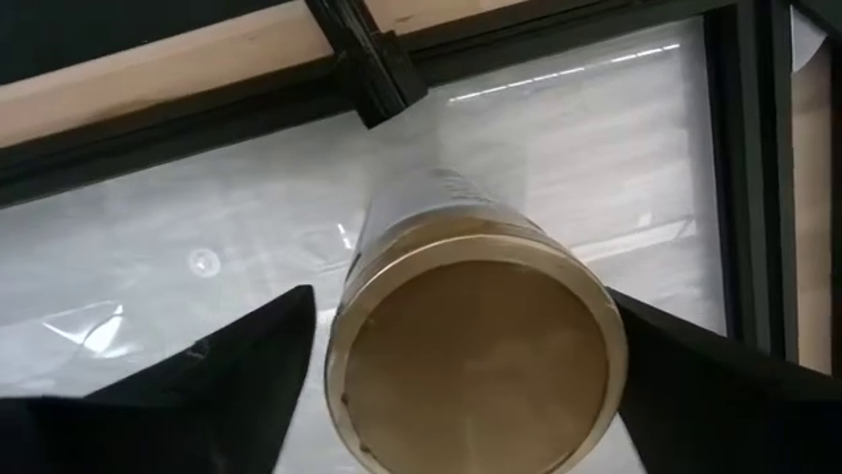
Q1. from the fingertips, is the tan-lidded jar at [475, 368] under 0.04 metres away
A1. yes

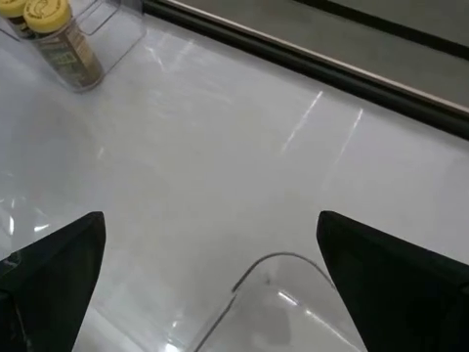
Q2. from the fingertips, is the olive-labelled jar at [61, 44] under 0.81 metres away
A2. yes

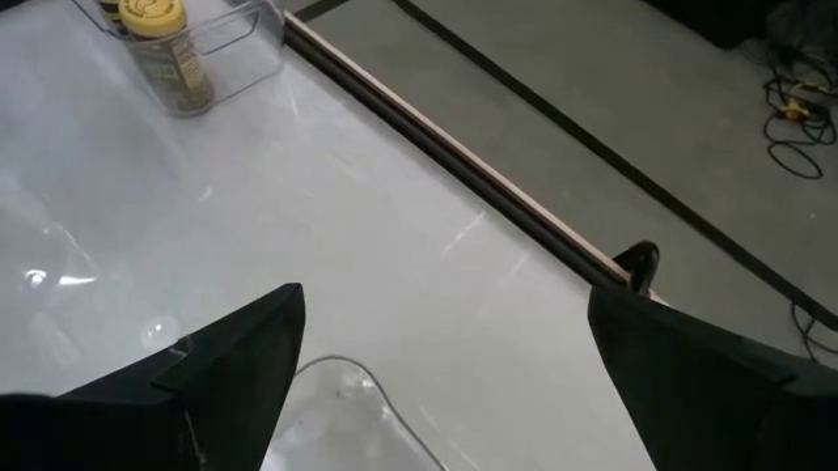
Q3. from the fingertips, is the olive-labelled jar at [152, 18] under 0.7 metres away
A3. yes

